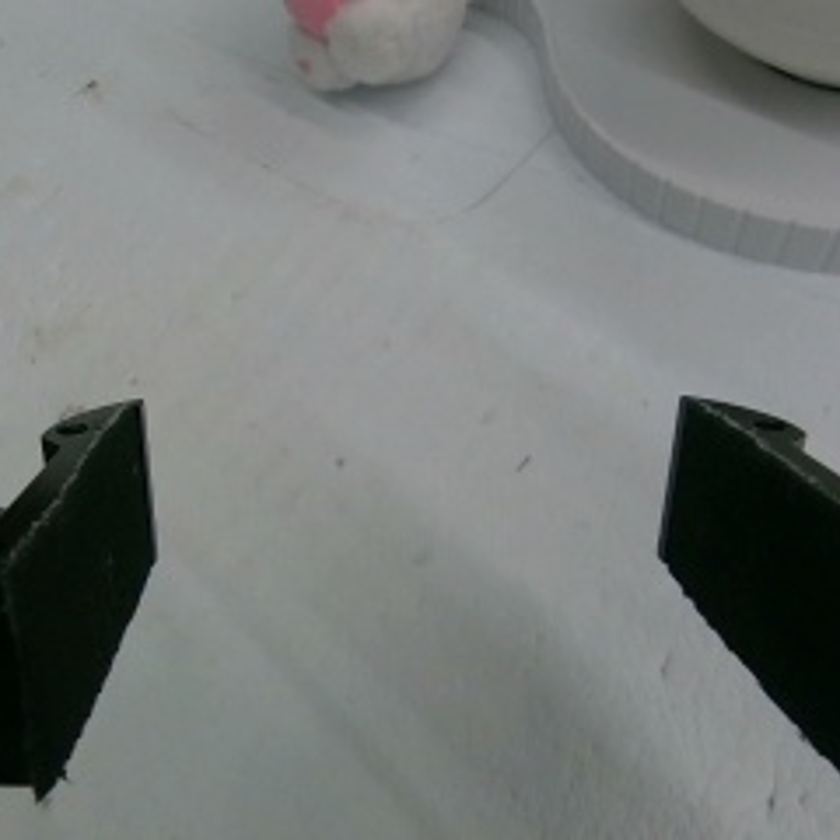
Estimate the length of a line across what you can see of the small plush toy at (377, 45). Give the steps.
Real span ≈ 4.8 cm
Edges: (292, 45), (453, 45)
Apparent span = 453 − 292 = 161 px
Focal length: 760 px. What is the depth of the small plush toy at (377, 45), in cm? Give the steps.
Distance from the camera = focal length × real span ÷ apparent span = 760 × 4.8 ÷ 161 = 22.7 cm
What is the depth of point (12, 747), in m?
0.071
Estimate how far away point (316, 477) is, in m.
0.190
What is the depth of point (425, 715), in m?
0.159
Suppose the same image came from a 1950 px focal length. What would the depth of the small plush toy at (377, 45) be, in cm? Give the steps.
Distance from the camera = focal length × real span ÷ apparent span = 1950 × 4.8 ÷ 161 = 58.1 cm
